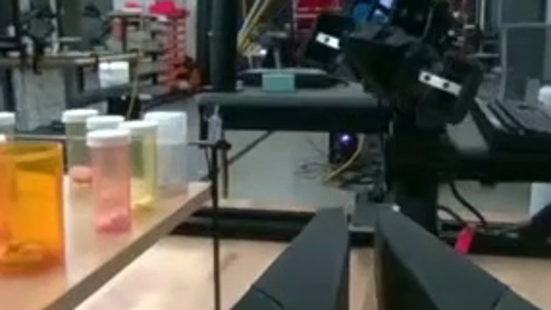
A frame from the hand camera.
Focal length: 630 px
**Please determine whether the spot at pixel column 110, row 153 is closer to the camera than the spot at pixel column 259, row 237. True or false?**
true

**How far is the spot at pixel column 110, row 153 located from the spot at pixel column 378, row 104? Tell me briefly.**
Best guess: 242 mm.

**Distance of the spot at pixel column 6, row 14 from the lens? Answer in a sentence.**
It's 4077 mm away.

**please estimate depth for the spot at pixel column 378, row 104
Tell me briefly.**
About 556 mm from the camera.

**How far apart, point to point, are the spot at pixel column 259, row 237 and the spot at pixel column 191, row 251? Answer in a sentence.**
My estimate is 75 mm.

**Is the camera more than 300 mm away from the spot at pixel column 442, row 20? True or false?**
true

